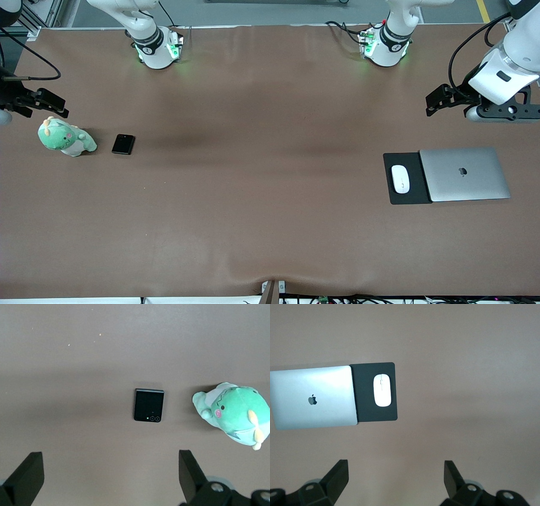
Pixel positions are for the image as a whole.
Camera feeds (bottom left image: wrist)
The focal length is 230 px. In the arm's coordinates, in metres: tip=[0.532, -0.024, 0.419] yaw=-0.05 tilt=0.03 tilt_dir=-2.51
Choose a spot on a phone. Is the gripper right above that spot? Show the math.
Phone: at (149, 405)
Where the gripper would land: (123, 373)
Offset right in the picture ≈ 0.062 m
Offset up in the picture ≈ -0.082 m
Picture right, in the arm's axes = (cos(yaw), sin(yaw)) = (cos(-0.05), sin(-0.05)) = (0.999, -0.050)
Picture up, in the arm's axes = (-sin(yaw), cos(yaw)) = (0.050, 0.999)
Move = offset right · picture right + offset up · picture up = 0.062 · (0.999, -0.050) + (-0.082) · (0.050, 0.999) = (0.058, -0.085) m
Goal = tip + move = (0.532, -0.024) + (0.058, -0.085) = (0.590, -0.109) m
Length of the move = √(0.058² + (-0.085)²) = 0.103 m
Lined up (within 0.02 m)? 0.103 ≥ 0.02, so no
